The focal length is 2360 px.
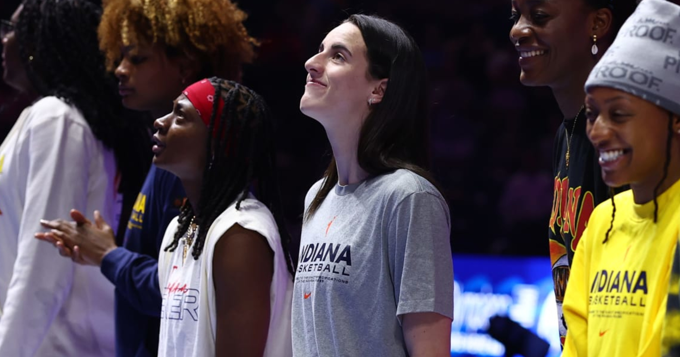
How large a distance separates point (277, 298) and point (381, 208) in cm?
78

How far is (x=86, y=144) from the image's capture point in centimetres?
785

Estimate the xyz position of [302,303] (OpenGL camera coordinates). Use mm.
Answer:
(-91, -307, -5796)

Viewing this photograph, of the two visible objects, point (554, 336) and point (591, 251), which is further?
point (554, 336)

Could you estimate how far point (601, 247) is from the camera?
4958 millimetres

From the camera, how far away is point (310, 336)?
5.71 meters

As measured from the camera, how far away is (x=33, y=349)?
24.1ft

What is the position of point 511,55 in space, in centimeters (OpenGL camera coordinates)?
(166, 119, -2292)

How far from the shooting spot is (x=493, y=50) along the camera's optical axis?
75.7 ft

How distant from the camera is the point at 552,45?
574cm

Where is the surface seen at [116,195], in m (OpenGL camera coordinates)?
(-0.79, -0.06, -8.35)

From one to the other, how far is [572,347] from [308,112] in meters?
1.28

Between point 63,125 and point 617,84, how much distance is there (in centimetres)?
342

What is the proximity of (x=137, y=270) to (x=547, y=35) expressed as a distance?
1.61 m

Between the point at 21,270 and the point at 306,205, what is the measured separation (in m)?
1.47

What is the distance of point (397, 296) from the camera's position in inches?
217

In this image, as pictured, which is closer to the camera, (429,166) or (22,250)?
(429,166)

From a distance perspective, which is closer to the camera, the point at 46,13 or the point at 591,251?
the point at 591,251

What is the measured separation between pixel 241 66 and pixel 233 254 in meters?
2.03

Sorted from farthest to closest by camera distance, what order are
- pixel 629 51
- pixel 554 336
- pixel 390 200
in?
pixel 554 336 > pixel 390 200 > pixel 629 51

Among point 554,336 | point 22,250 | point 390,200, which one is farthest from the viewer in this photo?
point 554,336

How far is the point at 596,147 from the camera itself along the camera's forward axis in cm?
482

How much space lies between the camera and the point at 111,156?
26.5 feet
